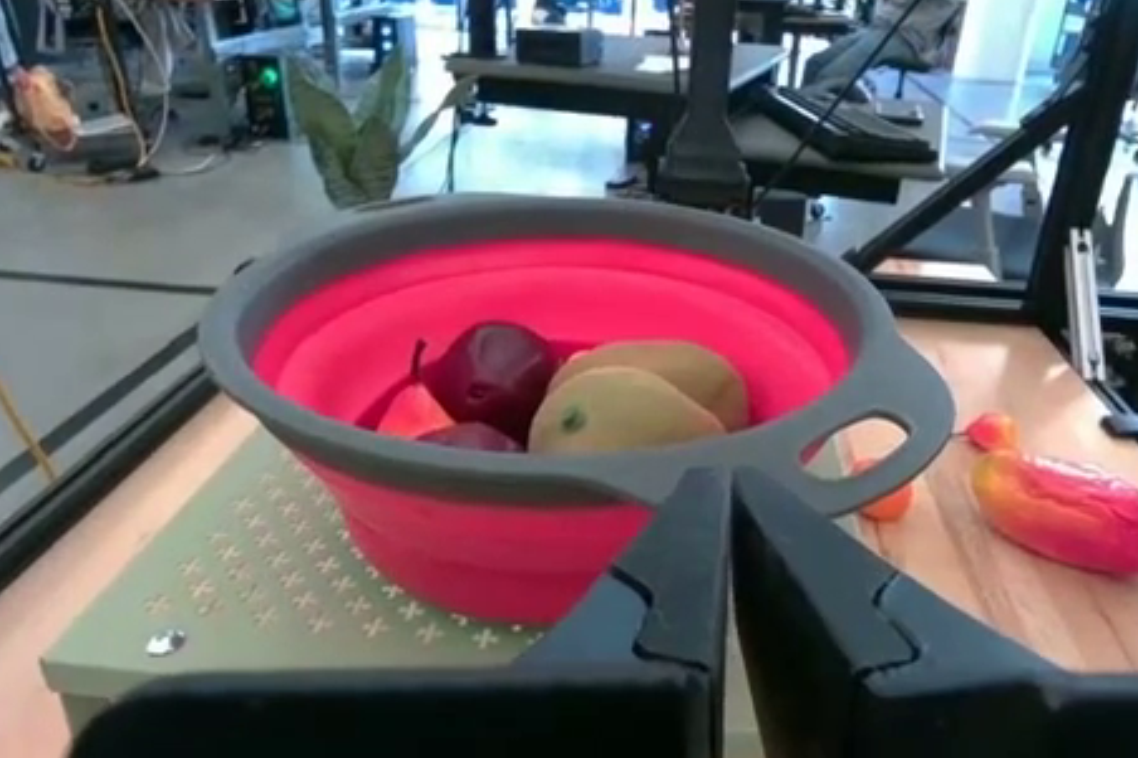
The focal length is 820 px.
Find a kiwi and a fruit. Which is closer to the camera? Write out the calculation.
Kiwi: pixel (713, 371), depth ≈ 26.9 cm
Fruit: pixel (1066, 509), depth ≈ 48.9 cm
Compare the depths: 26.9 < 48.9
Closer: kiwi
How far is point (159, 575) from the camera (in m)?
0.245
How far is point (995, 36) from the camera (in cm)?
451.3
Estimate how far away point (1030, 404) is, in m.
0.687
